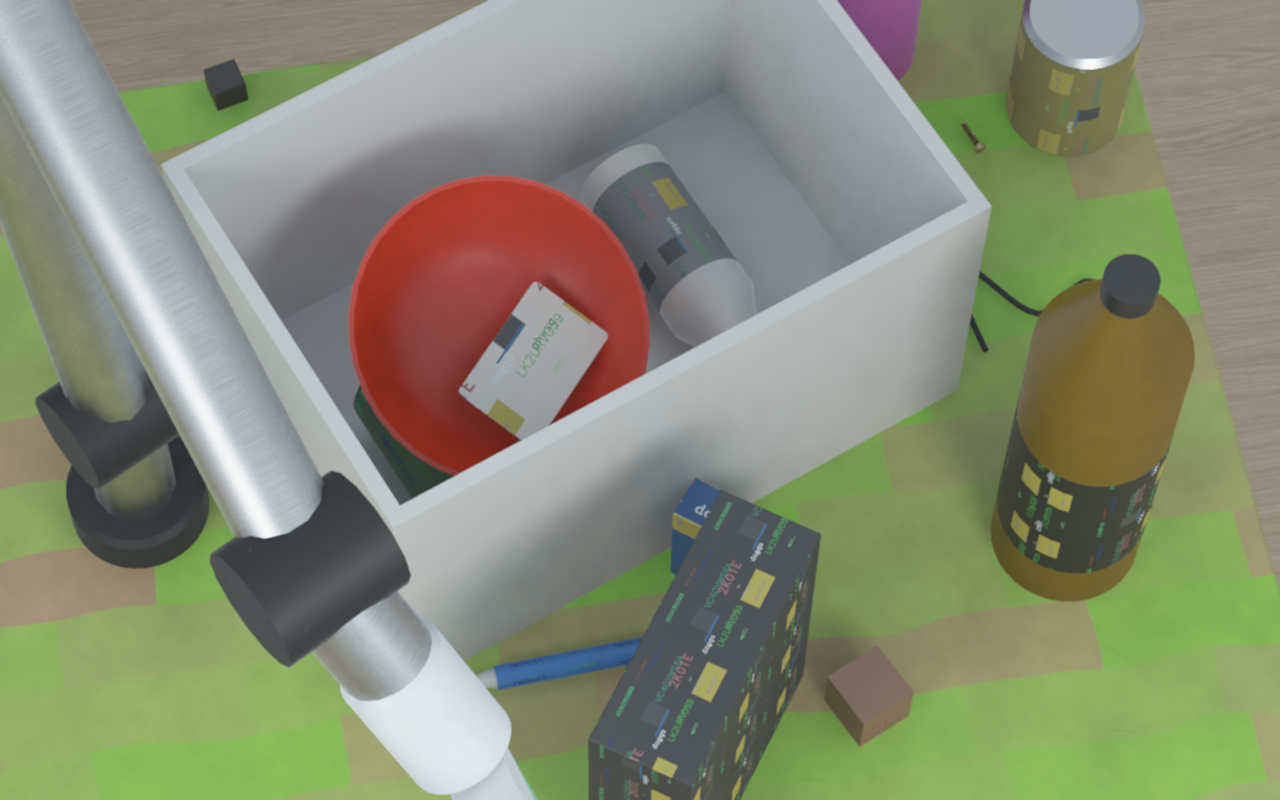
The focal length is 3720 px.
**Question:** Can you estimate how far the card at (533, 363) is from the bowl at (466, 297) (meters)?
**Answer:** 0.06 meters

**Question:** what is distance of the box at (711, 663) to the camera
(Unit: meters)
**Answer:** 1.96 meters

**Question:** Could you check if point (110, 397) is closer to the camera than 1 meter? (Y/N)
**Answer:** N

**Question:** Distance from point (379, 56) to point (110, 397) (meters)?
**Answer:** 0.25 meters

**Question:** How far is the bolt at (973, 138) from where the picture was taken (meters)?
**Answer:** 2.33 meters

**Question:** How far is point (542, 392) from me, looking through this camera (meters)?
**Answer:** 2.14 meters

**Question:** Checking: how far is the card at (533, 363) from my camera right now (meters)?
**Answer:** 2.14 meters

